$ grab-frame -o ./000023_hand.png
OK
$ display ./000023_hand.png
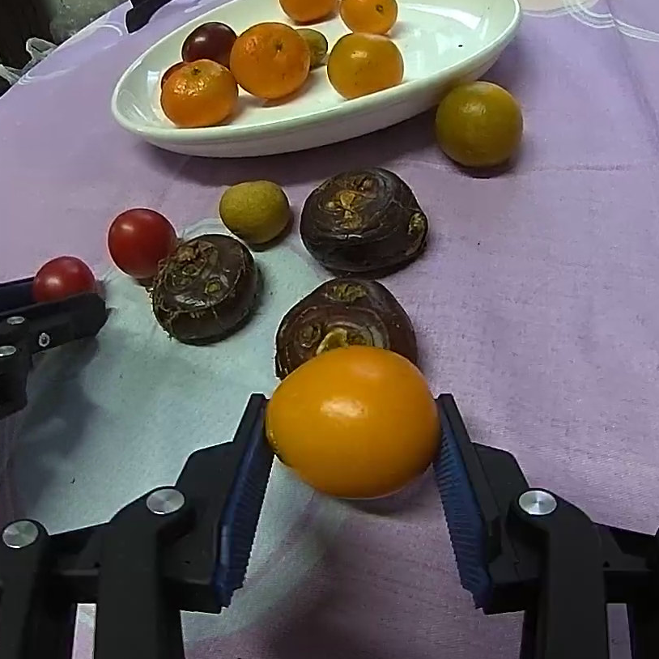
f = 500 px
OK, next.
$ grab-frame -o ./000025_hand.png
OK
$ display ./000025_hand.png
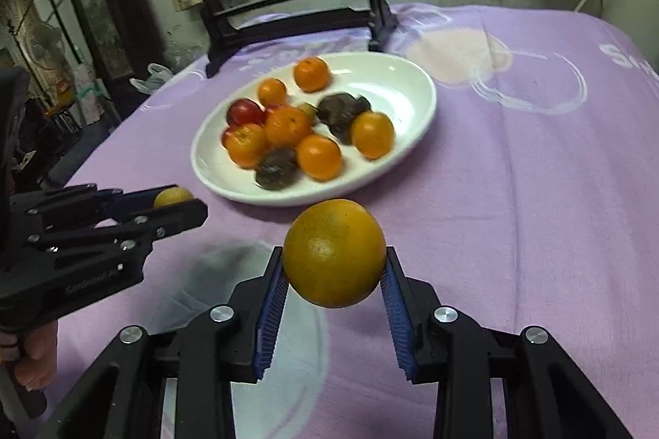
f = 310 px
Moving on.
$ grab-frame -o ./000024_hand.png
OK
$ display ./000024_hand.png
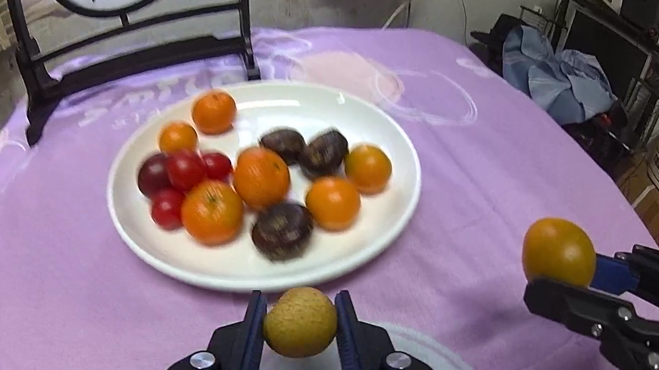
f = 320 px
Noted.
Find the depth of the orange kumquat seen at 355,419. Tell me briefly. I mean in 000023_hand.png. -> 100 mm, roughly.
